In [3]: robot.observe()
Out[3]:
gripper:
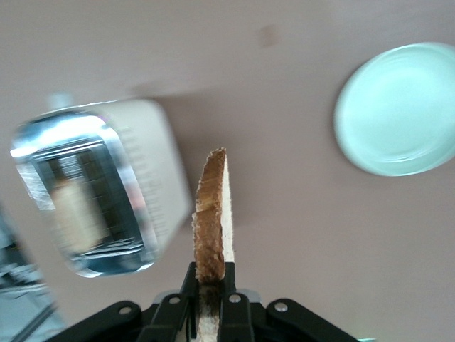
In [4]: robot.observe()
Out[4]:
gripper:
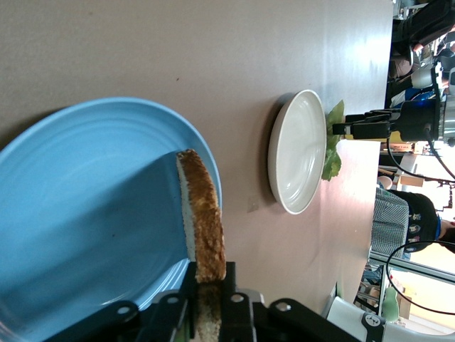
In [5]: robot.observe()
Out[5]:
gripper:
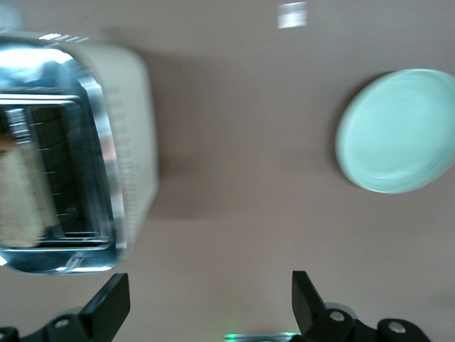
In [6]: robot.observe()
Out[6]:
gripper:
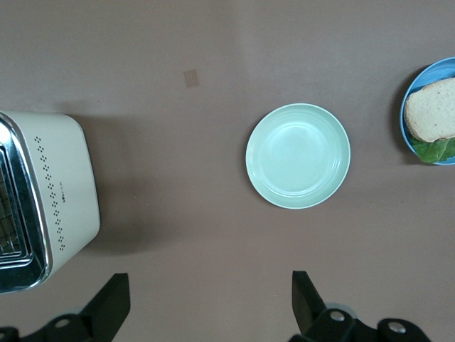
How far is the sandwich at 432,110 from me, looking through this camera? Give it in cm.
Approximately 49.9 centimeters.
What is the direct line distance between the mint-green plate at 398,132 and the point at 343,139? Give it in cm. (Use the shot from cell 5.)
Approximately 9.5 centimeters.
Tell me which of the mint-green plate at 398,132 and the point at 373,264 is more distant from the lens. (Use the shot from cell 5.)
The point at 373,264.
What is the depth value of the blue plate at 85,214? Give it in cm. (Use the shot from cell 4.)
Approximately 18.9 centimeters.
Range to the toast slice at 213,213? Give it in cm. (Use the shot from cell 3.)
Approximately 13.1 centimeters.
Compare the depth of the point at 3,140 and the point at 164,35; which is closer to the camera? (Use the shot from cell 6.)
The point at 3,140.
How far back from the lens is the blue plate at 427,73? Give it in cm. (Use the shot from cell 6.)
Approximately 51.1 centimeters.
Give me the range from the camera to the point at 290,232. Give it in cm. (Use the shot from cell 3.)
Approximately 54.3 centimeters.
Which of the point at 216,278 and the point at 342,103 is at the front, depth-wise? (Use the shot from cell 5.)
The point at 342,103.
